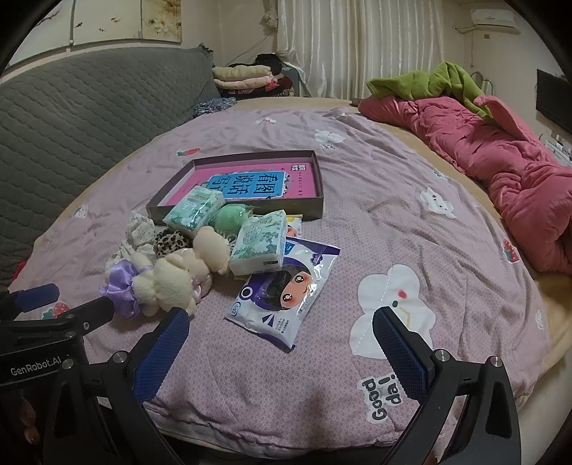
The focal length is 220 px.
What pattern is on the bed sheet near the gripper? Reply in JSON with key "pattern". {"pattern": "white flowers"}
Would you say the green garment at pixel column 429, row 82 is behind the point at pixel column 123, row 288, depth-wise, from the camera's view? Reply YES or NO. YES
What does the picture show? A robot gripper reaches over a bed holding a soft toy, some packets and a shallow box, with bedding piled at the side.
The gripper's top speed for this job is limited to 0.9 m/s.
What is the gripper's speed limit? The gripper's speed limit is 0.9 m/s.
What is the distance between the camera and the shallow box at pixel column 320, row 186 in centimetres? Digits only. 34.0
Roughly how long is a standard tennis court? A standard tennis court is about 23.8 metres long.
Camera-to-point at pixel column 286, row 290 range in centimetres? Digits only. 20.6
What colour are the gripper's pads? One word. Blue
